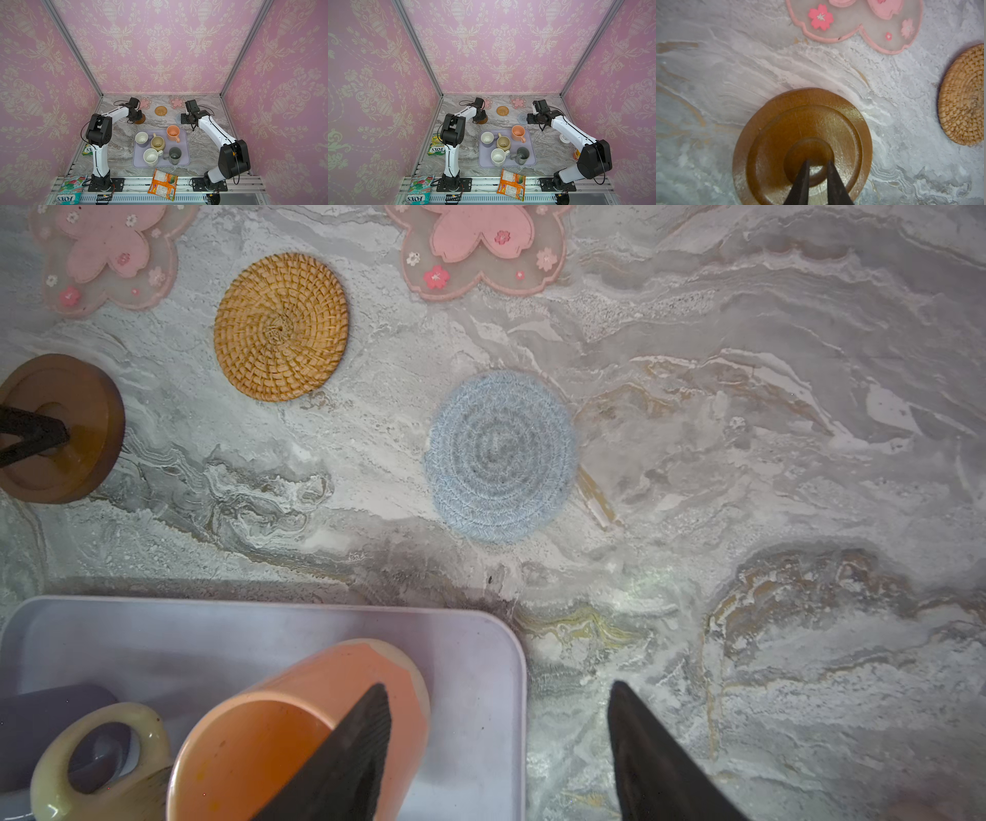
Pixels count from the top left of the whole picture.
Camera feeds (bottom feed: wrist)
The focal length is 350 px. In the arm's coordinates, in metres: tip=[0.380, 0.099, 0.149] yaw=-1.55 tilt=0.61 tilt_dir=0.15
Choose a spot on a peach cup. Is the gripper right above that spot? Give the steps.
Peach cup: at (257, 733)
Going straight down, the gripper lands at: (513, 619)
Error right in the image ≈ -0.133 m
Error up in the image ≈ -0.048 m
Image right, in the arm's axes = (cos(yaw), sin(yaw)) = (cos(-1.55), sin(-1.55)) = (0.021, -1.000)
Image up, in the arm's axes = (-sin(yaw), cos(yaw)) = (1.000, 0.021)
Move = error right · image right + error up · image up = -0.133 · (0.021, -1.000) + (-0.048) · (1.000, 0.021) = (-0.051, 0.132) m
New position = tip + move = (0.380, 0.099) + (-0.051, 0.132) = (0.329, 0.231) m
Length of the move = √((-0.051)² + 0.132²) = 0.142 m
Lined up (within 0.02 m)? 0.142 ≥ 0.02, so no
